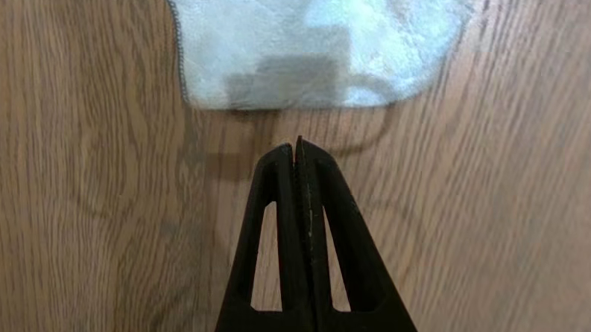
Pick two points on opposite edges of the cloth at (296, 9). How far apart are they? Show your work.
Physical size: about 17.3 cm
Endpoints: (172, 9), (468, 9)
Size in pixels = 468 - 172 = 296 px
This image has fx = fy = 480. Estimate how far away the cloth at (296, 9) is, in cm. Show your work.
Distance from the camera = focal length * physical size / size in pixels = 480 * 17.3 / 296 = 28.1 cm
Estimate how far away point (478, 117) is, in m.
0.310
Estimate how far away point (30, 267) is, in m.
0.398
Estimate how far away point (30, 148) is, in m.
0.353
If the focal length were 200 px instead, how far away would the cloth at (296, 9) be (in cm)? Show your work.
Distance from the camera = focal length * physical size / size in pixels = 200 * 17.3 / 296 = 11.7 cm
